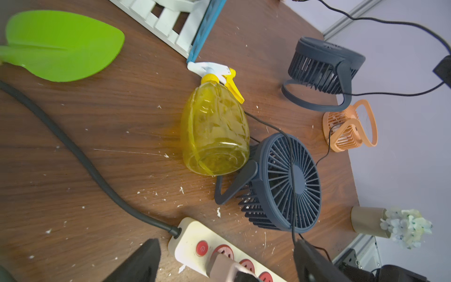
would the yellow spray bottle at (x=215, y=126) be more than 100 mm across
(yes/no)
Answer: no
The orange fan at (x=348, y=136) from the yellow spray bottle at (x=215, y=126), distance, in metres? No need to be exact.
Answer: 0.46
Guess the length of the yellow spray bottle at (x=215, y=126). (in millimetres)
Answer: 182
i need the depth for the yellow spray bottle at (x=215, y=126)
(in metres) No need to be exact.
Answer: 0.18
